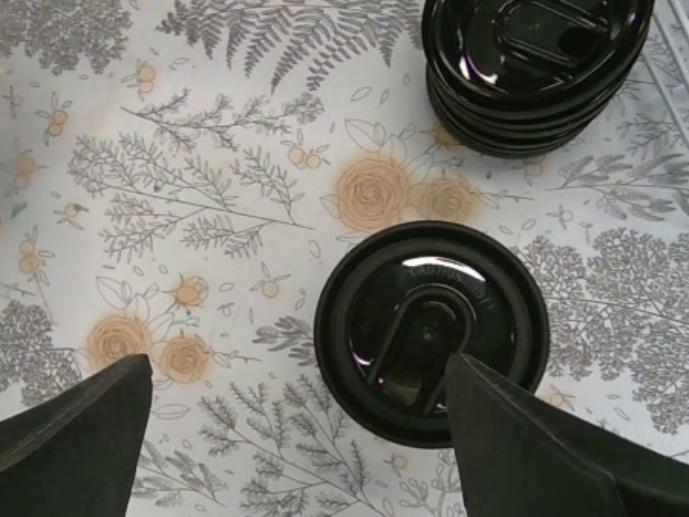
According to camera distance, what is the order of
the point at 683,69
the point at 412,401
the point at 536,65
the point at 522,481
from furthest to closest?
1. the point at 683,69
2. the point at 536,65
3. the point at 412,401
4. the point at 522,481

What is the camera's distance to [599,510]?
0.242 feet

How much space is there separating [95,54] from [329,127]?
0.502ft

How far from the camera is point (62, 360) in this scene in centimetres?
34.7

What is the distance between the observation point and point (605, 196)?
32.8 cm

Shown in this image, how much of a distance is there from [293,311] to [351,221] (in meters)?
0.06

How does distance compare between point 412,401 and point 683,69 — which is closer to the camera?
point 412,401

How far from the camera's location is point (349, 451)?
32.7 centimetres

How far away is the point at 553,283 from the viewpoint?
326 mm

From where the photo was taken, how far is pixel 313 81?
0.35m

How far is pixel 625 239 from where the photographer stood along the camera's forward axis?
1.066ft

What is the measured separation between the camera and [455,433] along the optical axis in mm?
141

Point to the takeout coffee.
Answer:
[432,332]

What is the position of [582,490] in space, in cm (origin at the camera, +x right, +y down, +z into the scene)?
(3.1, 3.0, 7.8)

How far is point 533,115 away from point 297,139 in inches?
5.48

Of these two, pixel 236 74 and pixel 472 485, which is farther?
pixel 236 74

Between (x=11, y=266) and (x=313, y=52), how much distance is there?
22.3 cm

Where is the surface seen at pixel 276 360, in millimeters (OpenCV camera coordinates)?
(-39, 57, 335)
